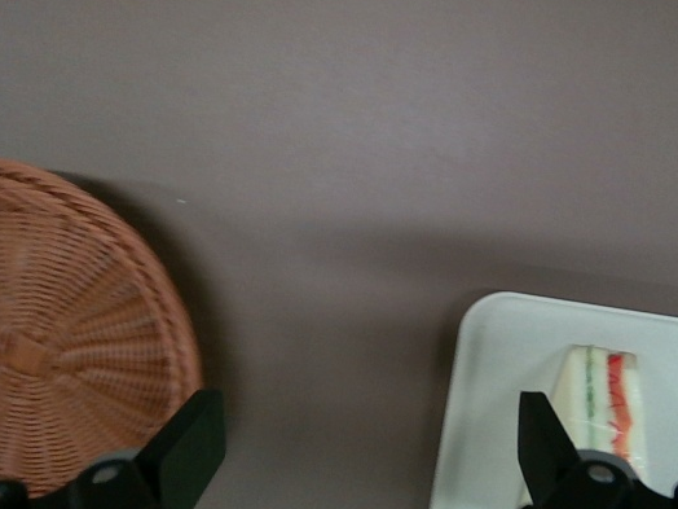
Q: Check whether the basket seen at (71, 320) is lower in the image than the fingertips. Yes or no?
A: no
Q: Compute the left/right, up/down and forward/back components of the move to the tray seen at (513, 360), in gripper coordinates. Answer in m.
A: right by 0.088 meters, down by 0.075 meters, forward by 0.200 meters
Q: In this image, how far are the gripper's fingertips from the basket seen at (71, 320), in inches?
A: 12.5 inches
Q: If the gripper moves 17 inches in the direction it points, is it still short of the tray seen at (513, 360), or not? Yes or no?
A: no
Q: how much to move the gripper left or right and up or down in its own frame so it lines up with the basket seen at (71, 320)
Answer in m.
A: left by 0.240 meters, down by 0.044 meters
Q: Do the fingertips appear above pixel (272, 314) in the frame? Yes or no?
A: no
